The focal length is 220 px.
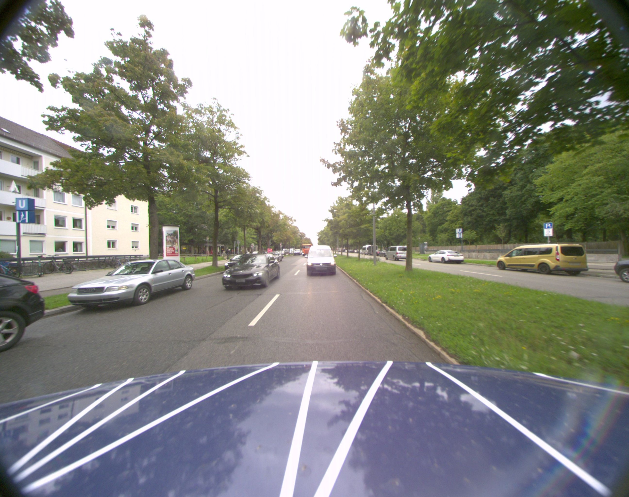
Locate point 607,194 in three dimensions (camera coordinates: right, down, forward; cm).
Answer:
(2645, -509, 2004)

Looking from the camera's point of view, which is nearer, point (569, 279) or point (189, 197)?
point (569, 279)

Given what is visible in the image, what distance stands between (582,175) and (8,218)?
57940 mm

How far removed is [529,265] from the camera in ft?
46.0

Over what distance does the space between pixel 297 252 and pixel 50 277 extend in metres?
56.0

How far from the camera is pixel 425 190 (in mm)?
8924

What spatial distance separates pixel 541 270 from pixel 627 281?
355cm

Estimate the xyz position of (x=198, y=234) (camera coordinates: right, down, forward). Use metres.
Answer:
(-25.22, -3.65, 47.40)

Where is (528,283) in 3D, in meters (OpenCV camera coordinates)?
(9.45, 1.46, 9.81)

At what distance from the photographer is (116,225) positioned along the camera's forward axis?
33.0 meters

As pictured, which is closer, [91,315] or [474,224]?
[91,315]

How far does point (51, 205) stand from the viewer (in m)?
24.7

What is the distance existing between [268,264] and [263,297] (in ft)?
8.76

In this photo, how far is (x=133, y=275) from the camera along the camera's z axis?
27.6 feet

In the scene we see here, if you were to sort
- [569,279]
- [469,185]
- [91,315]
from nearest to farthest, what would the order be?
[469,185] → [91,315] → [569,279]

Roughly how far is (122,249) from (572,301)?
1816 inches

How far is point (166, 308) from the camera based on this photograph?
6957mm

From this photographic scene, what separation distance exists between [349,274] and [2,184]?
35.0 meters

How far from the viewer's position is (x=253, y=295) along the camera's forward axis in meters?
8.47

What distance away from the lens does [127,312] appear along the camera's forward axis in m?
6.59

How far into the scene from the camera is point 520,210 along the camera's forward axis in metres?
37.9

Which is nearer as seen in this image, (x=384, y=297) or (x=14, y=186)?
(x=384, y=297)

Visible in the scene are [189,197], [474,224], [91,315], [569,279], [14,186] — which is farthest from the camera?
[474,224]
